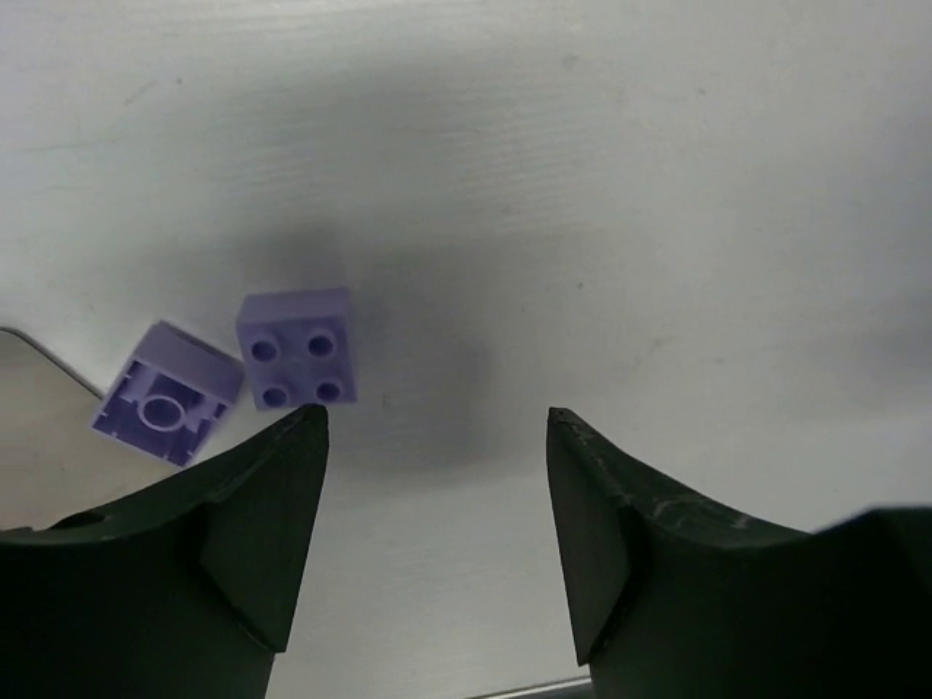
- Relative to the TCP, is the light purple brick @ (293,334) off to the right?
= nope
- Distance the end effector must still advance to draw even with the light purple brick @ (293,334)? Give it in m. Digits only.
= 0.028
